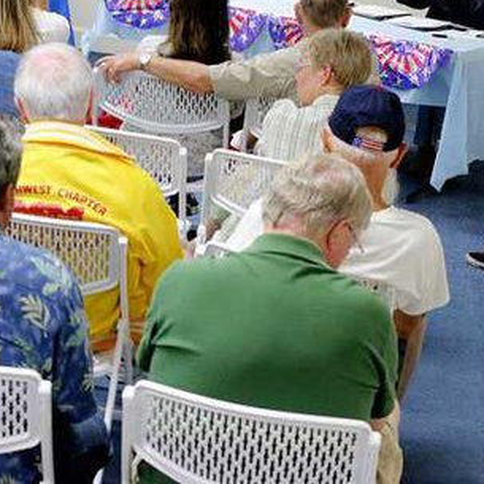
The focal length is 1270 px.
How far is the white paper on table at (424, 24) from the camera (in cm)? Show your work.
Edges: (387, 21), (450, 28)
True span ≈ 28.7 cm
Span in pixels = √((450 − 387)² + (28 − 21)²) = 63 px
Distance = focal length × true span / span in pixels = 1270 × 28.7 / 63 = 578.6 cm
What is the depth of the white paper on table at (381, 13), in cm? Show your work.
Edges: (352, 6), (409, 15)
True span ≈ 27.0 cm
Span in pixels = √((409 − 352)² + (15 − 6)²) = 58 px
Distance = focal length × true span / span in pixels = 1270 × 27.0 / 58 = 591.2 cm
